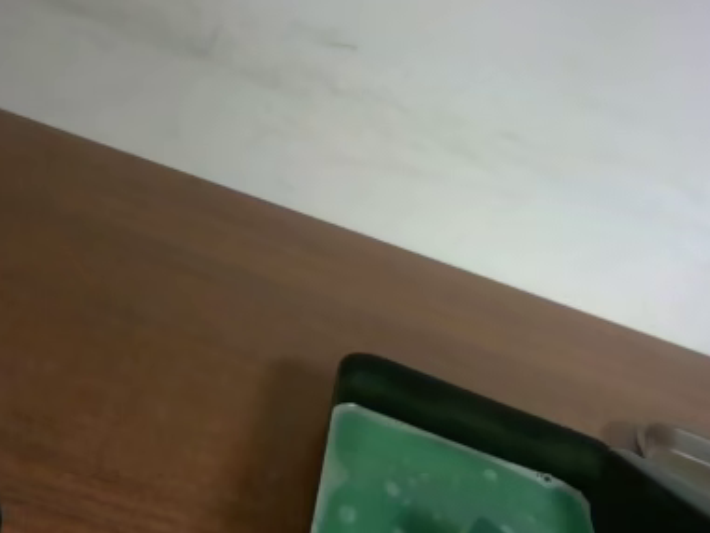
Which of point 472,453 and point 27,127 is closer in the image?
point 472,453

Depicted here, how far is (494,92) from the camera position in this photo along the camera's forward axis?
22.87 inches

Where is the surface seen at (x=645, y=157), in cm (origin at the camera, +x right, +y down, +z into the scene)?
(27.5, -10.4, 60.0)

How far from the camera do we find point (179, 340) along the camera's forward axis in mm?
392

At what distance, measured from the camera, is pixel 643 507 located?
85 millimetres

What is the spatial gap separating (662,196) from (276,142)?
15.04 inches

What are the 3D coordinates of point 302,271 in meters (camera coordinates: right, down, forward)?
(-0.047, 0.004, 0.537)

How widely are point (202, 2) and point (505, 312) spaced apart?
41.9cm

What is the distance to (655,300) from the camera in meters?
0.66

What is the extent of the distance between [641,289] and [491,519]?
0.40 metres

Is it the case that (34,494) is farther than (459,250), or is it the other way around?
(459,250)

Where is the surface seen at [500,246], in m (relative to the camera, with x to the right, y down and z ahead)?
(0.150, -0.020, 0.646)

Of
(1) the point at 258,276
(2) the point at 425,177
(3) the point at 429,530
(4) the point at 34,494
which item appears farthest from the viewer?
(2) the point at 425,177

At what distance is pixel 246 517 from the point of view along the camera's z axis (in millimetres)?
293

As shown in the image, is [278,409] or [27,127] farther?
[27,127]

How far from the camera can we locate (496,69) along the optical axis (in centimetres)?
57.3

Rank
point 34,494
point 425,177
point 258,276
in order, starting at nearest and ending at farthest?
point 34,494, point 258,276, point 425,177

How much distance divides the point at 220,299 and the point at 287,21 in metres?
0.28

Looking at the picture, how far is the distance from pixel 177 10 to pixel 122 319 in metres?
0.33

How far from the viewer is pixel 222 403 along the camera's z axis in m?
0.35

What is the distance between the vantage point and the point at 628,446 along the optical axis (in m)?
0.49

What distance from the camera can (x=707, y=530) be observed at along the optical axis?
0.07 meters

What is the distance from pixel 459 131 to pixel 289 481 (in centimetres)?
39.3
